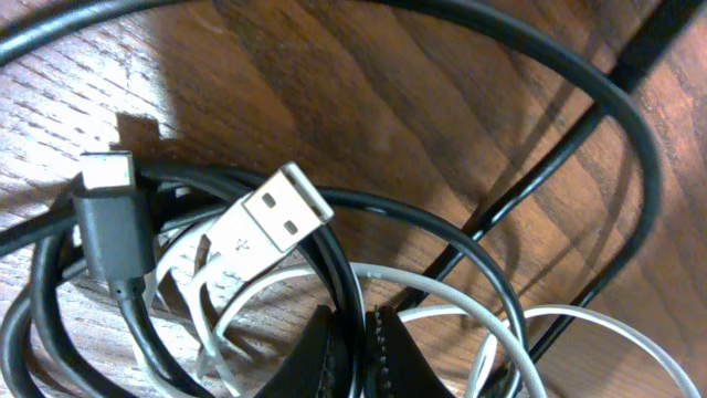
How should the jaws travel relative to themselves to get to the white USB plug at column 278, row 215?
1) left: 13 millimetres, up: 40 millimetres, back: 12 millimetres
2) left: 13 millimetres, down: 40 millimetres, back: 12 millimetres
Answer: 1
